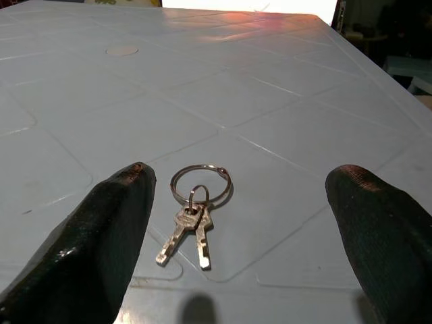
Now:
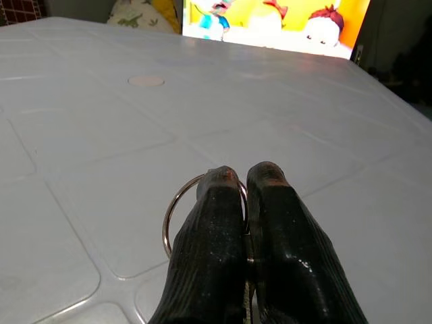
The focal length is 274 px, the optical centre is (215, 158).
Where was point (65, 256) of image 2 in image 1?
[65, 169]
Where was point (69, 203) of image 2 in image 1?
[64, 140]
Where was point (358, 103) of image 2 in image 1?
[311, 53]
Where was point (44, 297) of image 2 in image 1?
[54, 190]
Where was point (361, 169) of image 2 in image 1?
[297, 101]
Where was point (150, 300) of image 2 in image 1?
hidden
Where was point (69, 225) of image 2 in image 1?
[66, 152]
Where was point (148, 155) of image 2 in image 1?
[124, 105]
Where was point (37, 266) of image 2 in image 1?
[47, 175]
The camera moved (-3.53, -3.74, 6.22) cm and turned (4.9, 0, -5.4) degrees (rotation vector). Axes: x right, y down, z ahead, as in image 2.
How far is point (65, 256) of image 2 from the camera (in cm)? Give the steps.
Same point in image 1: (65, 169)
Lens distortion: small
Without the rotation = (65, 169) rotated by (-4.9, 0, 5.4) degrees = (63, 178)
Disparity in y = 178 − 256 = -78 px
Pixels from centre = 178 − 158 = 20 px
Depth = (focal length × move down − pixels from centre × move ahead) / disparity = (274 × (-3.74) − 20 × 6.22) / (-78) = (-1024.76 − 124.4) / (-78) = -1149.16 / (-78) = 14.7 cm
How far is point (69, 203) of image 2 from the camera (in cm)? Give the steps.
Same point in image 1: (64, 140)
Lens distortion: small
Without the rotation = (64, 140) rotated by (-4.9, 0, 5.4) degrees = (66, 149)
Disparity in y = 149 − 203 = -54 px
Pixels from centre = 149 − 158 = -9 px
Depth = (focal length × move down − pixels from centre × move ahead) / disparity = (274 × (-3.74) − (-9) × 6.22) / (-54) = (-1024.76 − (-55.98)) / (-54) = -968.78 / (-54) = 17.9 cm
